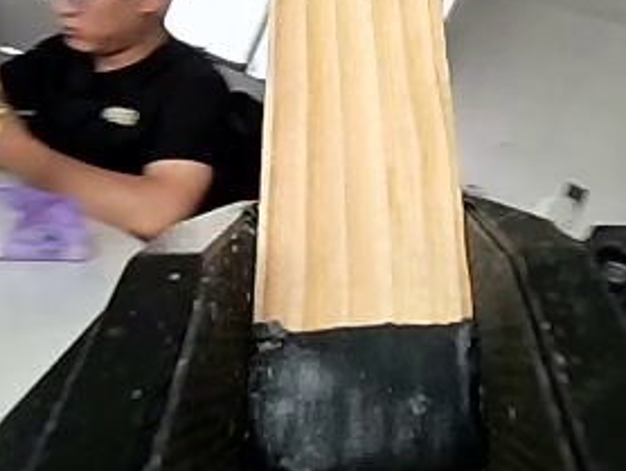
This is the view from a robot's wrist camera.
The short black-tipped crossbar near (363, 41) appears at a camera distance of 11 centimeters.
The surface at (584, 287) appears at a camera distance of 7 centimeters.
As far as I can tell, the surface at (350, 258) is 9 centimeters from the camera.
From the short black-tipped crossbar near (363, 41) to the surface at (584, 287) it is 6 centimeters.
The camera's distance to the surface at (359, 221) comes out to 9 centimeters.
Measured from the camera, the surface at (361, 230) is 9 centimeters away.
